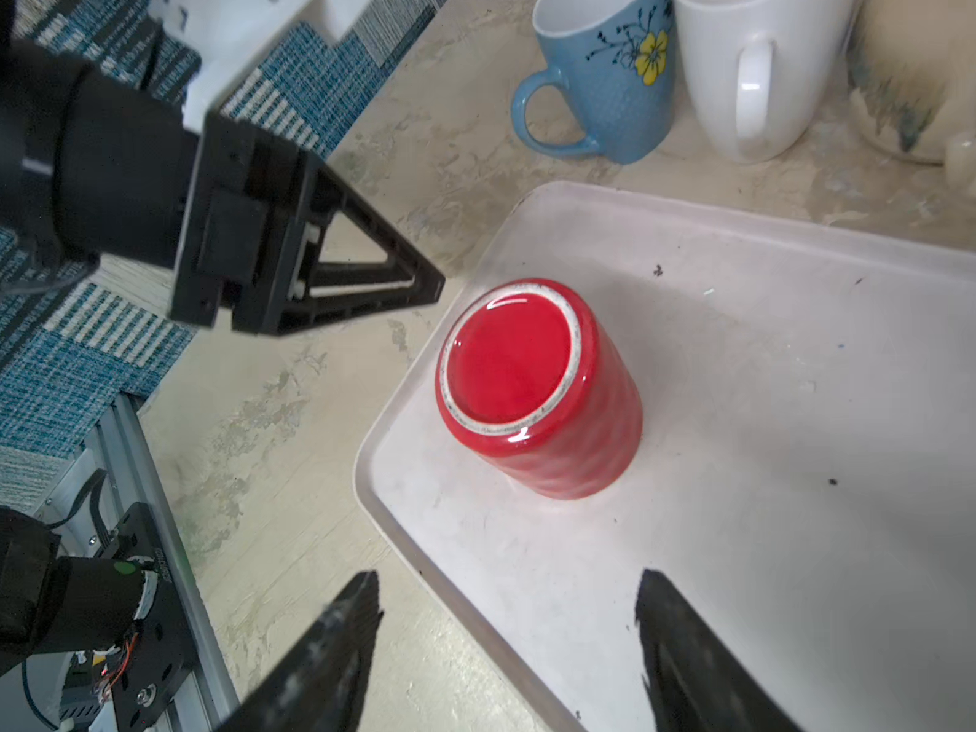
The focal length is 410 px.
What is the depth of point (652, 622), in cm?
8.7
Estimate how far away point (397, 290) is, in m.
0.201
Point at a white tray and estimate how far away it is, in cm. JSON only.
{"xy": [890, 367], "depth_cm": 19.3}
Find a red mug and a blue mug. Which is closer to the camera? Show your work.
Red mug: pixel (537, 393), depth ≈ 17.2 cm
Blue mug: pixel (607, 42), depth ≈ 23.7 cm
Depths: 17.2 < 23.7
Closer to the camera: red mug
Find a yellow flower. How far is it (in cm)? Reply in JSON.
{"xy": [652, 52], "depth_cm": 24.7}
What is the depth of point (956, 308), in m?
0.190
